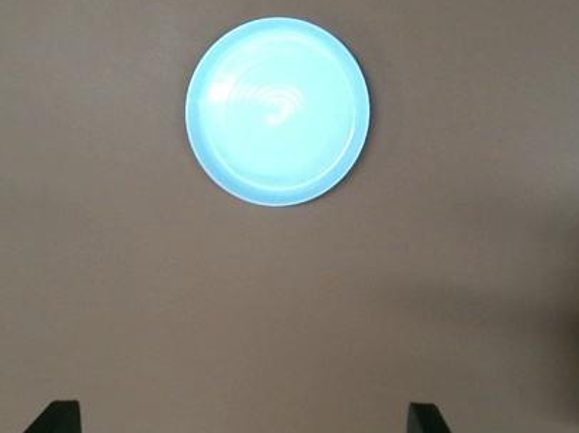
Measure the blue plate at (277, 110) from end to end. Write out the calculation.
Real size ~ 18.8 cm
Edge pixels: (242, 200), (313, 24)
Size in the image = sqrt((313 - 242)**2 + (200 - 24)**2) = 190 px
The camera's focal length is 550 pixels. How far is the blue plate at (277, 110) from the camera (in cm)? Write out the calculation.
Distance = focal length * real size / size in the image = 550 * 18.8 / 190 = 54.4 cm
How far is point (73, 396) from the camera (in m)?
0.650
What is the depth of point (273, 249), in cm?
58.9
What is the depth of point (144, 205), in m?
0.602
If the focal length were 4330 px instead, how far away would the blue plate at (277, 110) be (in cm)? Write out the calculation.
Distance = focal length * real size / size in the image = 4330 * 18.8 / 190 = 428.4 cm
